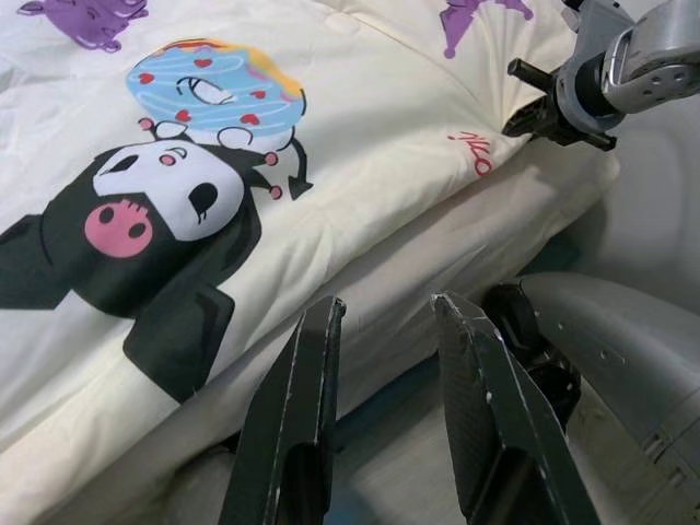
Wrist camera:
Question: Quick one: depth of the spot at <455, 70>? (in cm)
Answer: 42.6 cm

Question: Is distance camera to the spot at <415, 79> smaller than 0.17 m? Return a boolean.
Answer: False

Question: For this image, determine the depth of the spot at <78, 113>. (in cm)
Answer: 33.8 cm

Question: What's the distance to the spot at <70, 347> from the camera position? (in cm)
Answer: 25.3 cm

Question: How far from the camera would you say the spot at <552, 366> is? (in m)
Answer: 0.474 m

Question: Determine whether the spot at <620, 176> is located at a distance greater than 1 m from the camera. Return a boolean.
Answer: False

